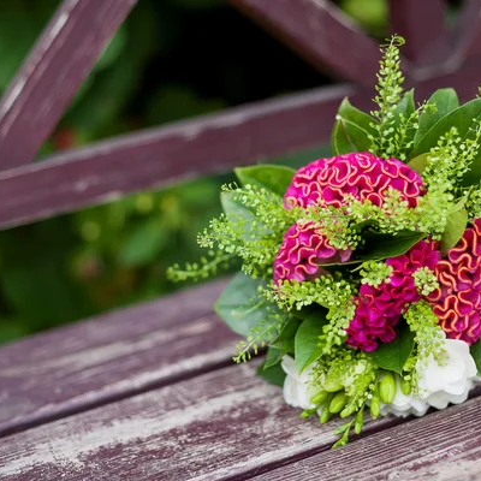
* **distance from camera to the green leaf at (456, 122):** 0.878 metres
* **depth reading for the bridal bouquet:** 0.854 metres
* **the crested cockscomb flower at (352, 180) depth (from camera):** 0.859 metres
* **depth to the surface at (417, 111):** 0.882 metres
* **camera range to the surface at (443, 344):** 0.868 metres
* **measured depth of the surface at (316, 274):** 0.868 metres
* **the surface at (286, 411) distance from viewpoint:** 0.937 metres
